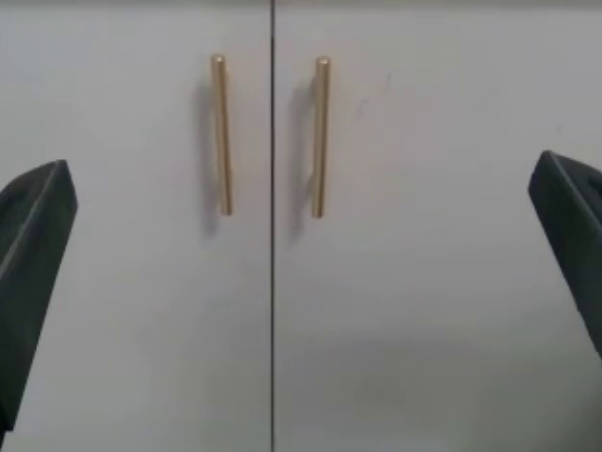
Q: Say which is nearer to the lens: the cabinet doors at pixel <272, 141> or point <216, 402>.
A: The cabinet doors at pixel <272, 141>.
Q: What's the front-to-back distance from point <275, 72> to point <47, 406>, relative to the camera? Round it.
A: 10 in.
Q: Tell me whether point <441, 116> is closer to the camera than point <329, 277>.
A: Yes.
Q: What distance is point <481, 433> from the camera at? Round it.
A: 31 in.
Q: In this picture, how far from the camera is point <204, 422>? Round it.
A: 30 in.
